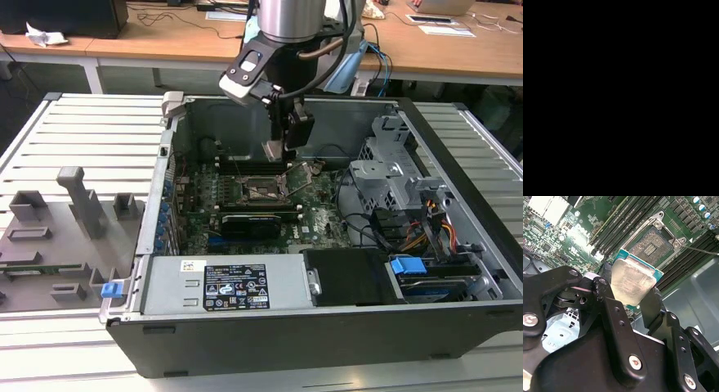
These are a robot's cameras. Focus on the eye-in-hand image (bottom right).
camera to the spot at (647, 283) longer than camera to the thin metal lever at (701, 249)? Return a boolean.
false

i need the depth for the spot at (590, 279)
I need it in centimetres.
12.0 cm

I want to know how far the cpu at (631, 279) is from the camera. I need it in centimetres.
14.6 cm

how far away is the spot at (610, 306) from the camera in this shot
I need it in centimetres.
8.7 cm

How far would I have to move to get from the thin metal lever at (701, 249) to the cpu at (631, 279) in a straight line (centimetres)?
18.2 cm

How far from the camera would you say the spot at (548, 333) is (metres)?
0.270 m

